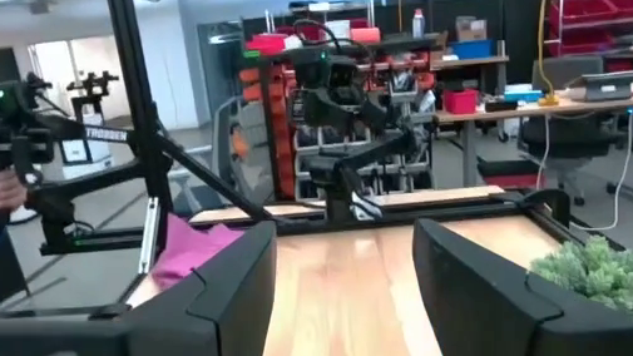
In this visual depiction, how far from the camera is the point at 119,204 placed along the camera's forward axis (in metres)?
3.713

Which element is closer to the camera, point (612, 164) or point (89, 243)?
point (89, 243)

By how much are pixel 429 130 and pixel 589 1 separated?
11.104ft

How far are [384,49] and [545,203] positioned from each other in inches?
66.77

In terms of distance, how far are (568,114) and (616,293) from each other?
2.757m

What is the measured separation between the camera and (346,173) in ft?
2.637

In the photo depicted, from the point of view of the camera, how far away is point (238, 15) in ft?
16.878

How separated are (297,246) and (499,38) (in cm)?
481.5

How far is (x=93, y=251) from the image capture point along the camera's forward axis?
854 millimetres

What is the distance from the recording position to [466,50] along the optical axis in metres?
4.631

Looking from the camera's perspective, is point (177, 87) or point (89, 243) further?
point (177, 87)

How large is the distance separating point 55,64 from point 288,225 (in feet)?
16.221

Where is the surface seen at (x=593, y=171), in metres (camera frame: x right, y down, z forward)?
(2.205, -0.055, 3.275)

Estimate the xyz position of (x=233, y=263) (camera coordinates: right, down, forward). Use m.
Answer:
(-0.016, 0.016, 0.077)

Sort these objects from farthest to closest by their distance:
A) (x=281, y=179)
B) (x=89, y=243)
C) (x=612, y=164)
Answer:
1. (x=612, y=164)
2. (x=281, y=179)
3. (x=89, y=243)

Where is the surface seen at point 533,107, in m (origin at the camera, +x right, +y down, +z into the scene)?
(1.278, -0.418, 2.414)

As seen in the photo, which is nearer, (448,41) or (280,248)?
(280,248)

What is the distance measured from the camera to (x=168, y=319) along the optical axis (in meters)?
0.058

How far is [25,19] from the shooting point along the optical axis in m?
4.495

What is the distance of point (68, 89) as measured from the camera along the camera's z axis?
15.078 ft

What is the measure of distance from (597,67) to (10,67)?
5665 millimetres

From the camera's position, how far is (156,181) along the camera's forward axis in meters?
0.795

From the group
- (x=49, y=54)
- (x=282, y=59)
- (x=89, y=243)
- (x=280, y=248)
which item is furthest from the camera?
(x=49, y=54)
